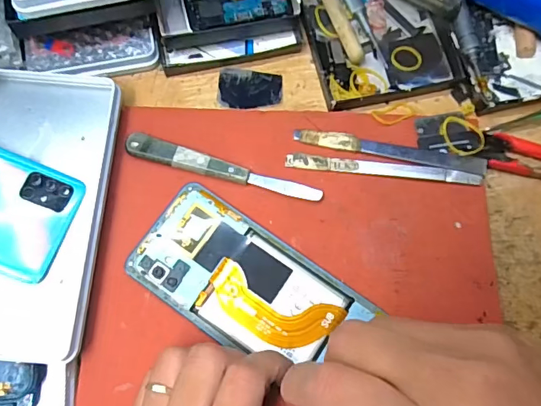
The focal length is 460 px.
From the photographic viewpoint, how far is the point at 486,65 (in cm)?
33.9

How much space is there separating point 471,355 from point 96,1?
0.27 metres

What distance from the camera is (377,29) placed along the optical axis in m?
0.35

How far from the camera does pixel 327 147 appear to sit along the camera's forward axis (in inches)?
12.47

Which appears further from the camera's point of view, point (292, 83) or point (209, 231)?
point (292, 83)

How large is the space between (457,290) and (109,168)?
234 mm

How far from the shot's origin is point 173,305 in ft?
0.92

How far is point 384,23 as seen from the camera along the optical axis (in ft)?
1.15

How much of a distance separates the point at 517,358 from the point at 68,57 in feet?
1.02

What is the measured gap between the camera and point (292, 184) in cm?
30.9

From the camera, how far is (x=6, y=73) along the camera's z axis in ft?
0.98

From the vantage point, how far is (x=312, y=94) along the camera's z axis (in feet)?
1.10

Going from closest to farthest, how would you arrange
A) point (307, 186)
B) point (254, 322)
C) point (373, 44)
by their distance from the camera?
1. point (254, 322)
2. point (307, 186)
3. point (373, 44)

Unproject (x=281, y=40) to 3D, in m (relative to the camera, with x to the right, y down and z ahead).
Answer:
(0.008, -0.120, 0.344)

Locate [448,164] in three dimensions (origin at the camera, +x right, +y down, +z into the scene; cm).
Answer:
(11.8, -2.5, 31.6)

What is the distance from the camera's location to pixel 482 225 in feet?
1.02

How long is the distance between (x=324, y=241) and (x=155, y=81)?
16.6 cm

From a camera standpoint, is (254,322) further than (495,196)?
No

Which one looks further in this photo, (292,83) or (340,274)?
(292,83)

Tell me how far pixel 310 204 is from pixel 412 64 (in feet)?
0.43

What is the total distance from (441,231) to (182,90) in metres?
0.20

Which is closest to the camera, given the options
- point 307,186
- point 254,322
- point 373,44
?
point 254,322

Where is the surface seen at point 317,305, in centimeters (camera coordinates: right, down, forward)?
(2.8, 6.2, 28.4)
